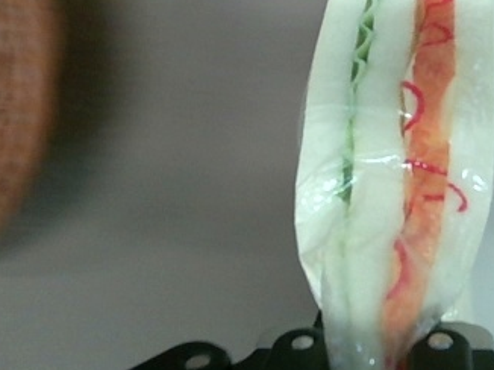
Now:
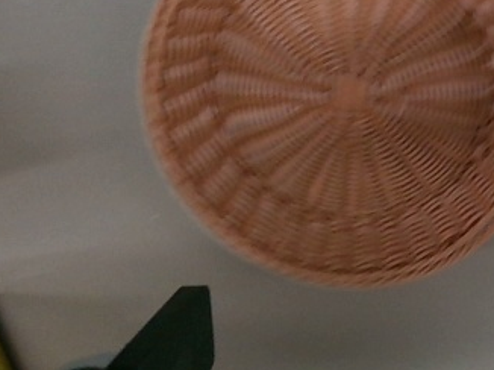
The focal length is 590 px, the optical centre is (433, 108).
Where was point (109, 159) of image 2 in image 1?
out of view
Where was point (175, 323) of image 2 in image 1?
on the gripper
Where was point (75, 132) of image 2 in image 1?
out of view
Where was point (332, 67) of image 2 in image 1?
out of view
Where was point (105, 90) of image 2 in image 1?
out of view
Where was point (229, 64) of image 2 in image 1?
out of view
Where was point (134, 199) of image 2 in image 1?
out of view
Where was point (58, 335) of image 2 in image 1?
out of view
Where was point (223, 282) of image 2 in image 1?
out of view
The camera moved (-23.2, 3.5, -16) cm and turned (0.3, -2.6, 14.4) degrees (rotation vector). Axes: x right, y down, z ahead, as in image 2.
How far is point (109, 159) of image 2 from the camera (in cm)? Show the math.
Match in image 1: out of view, so can't triangulate
Depth by eye: about 48.8 cm
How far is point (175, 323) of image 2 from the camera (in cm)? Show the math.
Match in image 1: it moves with the camera, so can't triangulate
Depth by eye: about 12.7 cm
